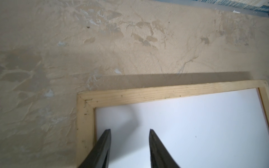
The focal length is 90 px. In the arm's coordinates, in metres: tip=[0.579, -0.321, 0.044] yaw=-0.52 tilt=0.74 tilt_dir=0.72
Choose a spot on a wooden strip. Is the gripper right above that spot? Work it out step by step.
Wooden strip: at (145, 94)
Spot straight below the gripper: (123, 130)
Gap right in the picture ≈ 0.024 m
Gap up in the picture ≈ 0.039 m
Picture right, in the arm's axes = (cos(yaw), sin(yaw)) = (cos(-0.52), sin(-0.52)) = (0.868, -0.497)
Picture up, in the arm's axes = (-sin(yaw), cos(yaw)) = (0.497, 0.868)
Move = gap right * picture right + gap up * picture up = 0.024 * (0.868, -0.497) + 0.039 * (0.497, 0.868) = (0.040, 0.022) m
Target = tip + move = (0.579, -0.321) + (0.040, 0.022) = (0.619, -0.299) m
Distance to move = sqrt(0.040^2 + 0.022^2) = 0.046 m
Lined up (within 0.02 m)? 0.046 >= 0.02, so no
